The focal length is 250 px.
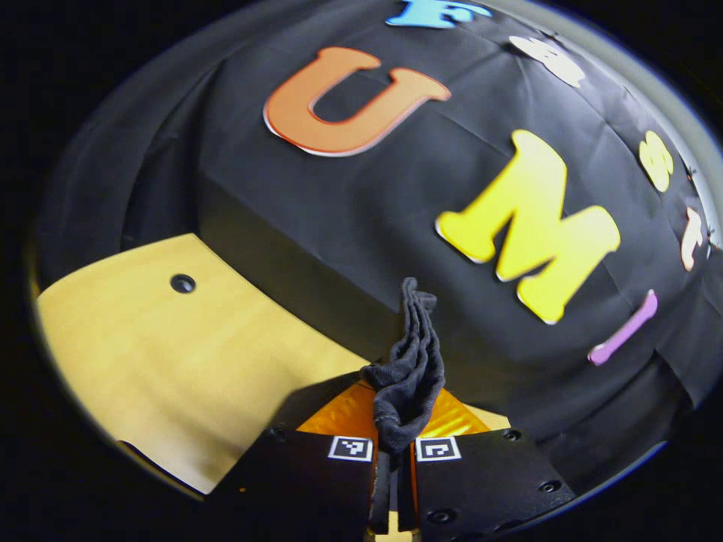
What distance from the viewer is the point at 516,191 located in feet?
1.060

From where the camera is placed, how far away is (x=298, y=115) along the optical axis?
1.160 ft

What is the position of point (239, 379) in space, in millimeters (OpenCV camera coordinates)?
(-192, 180, 298)

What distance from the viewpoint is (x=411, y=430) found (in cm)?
6.5

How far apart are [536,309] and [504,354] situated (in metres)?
0.128

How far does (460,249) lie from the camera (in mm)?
376

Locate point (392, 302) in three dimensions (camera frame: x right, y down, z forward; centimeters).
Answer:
(5.5, 6.3, 42.1)

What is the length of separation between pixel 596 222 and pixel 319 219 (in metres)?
0.530

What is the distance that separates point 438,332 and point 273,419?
339 mm

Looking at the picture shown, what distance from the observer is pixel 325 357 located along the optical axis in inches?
17.87

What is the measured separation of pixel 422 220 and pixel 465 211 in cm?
7.4

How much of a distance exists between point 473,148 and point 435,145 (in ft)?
0.212

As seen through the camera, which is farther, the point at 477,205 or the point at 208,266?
the point at 208,266

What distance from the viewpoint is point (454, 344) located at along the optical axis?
1.401ft

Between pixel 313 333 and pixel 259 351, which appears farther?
pixel 313 333

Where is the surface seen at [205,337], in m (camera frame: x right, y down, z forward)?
(-0.258, 0.117, 0.319)

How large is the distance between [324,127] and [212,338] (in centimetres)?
44.3

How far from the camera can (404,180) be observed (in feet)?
1.188

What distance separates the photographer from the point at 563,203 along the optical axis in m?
0.304

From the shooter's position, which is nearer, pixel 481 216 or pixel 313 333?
pixel 481 216

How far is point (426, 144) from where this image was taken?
338 mm
